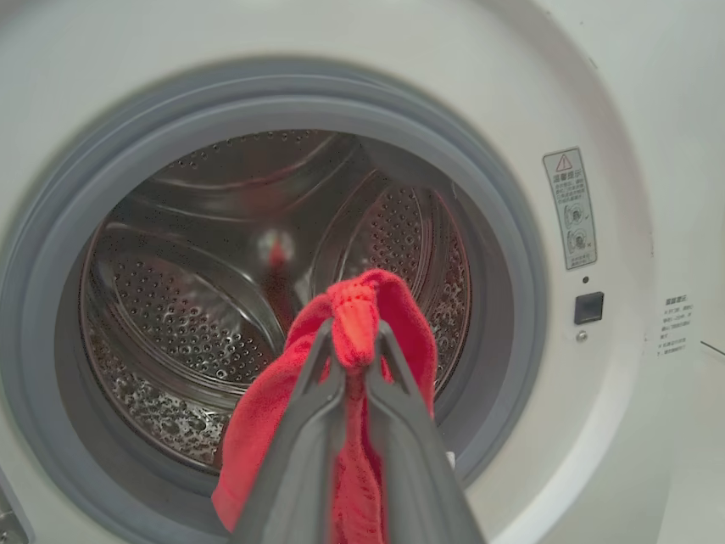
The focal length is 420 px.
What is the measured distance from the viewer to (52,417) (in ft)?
0.612

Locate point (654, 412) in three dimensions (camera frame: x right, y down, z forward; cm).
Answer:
(18.8, 9.1, 26.5)

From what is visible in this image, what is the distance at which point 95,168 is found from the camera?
15.9 cm

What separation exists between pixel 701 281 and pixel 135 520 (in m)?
0.354

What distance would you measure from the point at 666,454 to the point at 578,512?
7.2cm

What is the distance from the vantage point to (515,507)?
0.283 m

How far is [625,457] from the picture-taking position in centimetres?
27.3

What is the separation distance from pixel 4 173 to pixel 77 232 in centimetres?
3.3

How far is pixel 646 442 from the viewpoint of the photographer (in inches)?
10.66

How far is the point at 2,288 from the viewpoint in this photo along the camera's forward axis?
16.1 cm

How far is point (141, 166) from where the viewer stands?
162 mm

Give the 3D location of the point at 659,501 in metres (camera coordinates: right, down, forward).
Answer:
(0.218, 0.169, 0.297)

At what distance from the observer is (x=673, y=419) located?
26.8cm

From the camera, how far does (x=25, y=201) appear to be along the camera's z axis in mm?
155

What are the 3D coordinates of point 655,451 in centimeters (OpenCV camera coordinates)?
(19.7, 12.1, 27.4)
